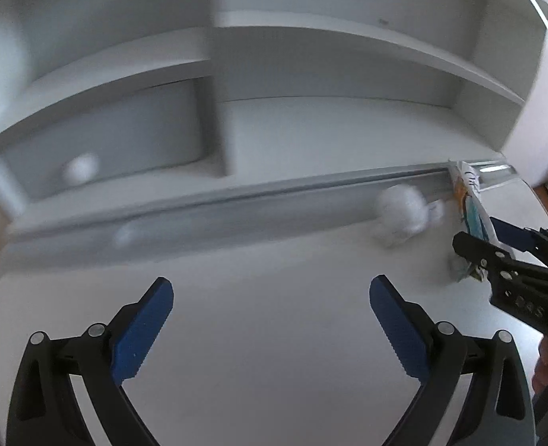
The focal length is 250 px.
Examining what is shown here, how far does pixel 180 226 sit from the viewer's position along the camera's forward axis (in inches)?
6.61

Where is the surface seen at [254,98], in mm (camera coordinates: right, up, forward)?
(-24, 158, 283)

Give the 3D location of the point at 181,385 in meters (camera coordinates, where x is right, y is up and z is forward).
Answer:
(-0.050, -0.091, 0.107)

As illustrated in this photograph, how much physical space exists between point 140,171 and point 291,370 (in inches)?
7.72

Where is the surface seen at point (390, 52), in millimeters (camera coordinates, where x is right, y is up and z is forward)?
(86, 122, 131)

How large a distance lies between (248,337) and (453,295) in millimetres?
153

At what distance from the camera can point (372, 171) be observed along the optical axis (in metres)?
0.21

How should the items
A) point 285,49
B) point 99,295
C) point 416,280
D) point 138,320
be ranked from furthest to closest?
point 285,49, point 416,280, point 99,295, point 138,320

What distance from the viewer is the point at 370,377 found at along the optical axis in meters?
0.12

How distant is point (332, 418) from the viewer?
0.10 meters

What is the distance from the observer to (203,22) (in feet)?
0.64

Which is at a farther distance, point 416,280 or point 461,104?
point 461,104

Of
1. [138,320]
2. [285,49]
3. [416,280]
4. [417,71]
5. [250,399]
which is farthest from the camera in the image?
[417,71]

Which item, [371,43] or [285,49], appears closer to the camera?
[371,43]

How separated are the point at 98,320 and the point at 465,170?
1.062 ft

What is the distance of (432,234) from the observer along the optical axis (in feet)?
0.58

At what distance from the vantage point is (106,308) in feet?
0.42

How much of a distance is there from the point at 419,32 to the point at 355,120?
0.21m

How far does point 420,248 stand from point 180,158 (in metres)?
0.21

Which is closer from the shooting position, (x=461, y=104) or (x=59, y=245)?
(x=59, y=245)

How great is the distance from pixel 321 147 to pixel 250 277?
146 mm

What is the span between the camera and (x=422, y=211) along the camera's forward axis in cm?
14.6

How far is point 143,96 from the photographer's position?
0.14 m
